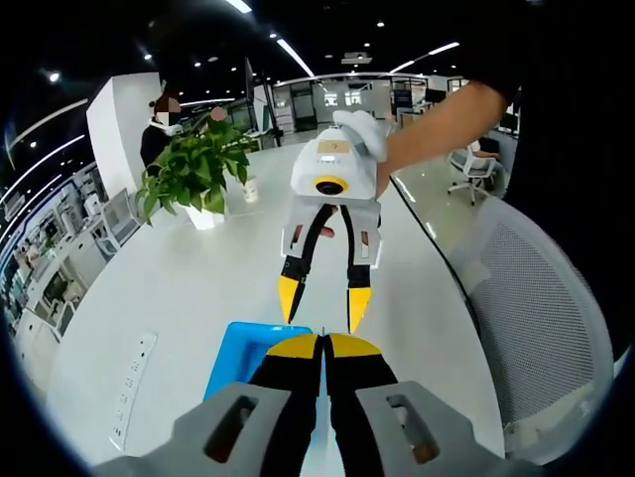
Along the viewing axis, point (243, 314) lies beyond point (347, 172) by 18.1 centimetres.
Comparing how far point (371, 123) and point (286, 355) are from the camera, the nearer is point (286, 355).
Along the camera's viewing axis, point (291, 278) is 20.6 centimetres out.
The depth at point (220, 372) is 20.8 centimetres.
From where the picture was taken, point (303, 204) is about 21.7 centimetres away.
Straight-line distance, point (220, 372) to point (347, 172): 27.4 centimetres.
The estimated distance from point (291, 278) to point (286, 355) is 12.6 centimetres.
